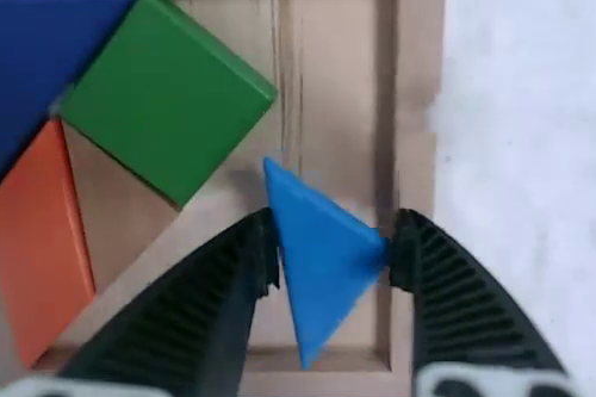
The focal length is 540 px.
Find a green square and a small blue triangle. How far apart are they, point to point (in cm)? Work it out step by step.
Green square: pixel (166, 98), depth ≈ 11.9 cm
Small blue triangle: pixel (321, 259), depth ≈ 12.0 cm
Offset in the image plane ≈ 5.0 cm
Depth offset = 12.0 - 11.9 = 0.1 cm
Distance = sqrt(offset in the image plane^2 + depth offset^2) = sqrt(5.0^2 + 0.1^2) = 5.0 cm
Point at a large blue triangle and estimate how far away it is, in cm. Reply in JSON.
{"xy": [5, 56], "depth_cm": 12.0}
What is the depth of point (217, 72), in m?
0.117
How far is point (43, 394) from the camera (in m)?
0.074
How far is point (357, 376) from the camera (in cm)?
15.3
